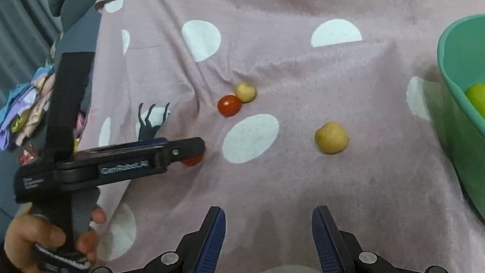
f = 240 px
How wide does the hand have to open to take the tan fruit at 331,136? Measure in m. Format: JSON -> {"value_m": 0.027}
which of the bowl at 469,122 and the tan fruit at 331,136 does the camera see from farther away
Format: JSON -> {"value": "tan fruit"}
